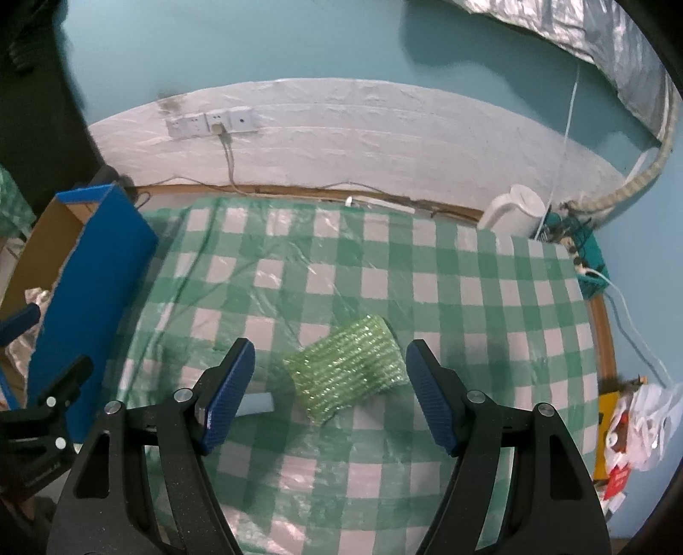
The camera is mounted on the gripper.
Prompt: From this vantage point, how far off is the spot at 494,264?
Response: 29.1 cm

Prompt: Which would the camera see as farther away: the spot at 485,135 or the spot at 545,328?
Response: the spot at 485,135

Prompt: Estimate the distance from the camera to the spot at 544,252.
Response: 28.6 cm

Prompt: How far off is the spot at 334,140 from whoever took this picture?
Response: 68.2 cm

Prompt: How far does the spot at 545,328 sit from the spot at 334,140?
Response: 68.1 cm

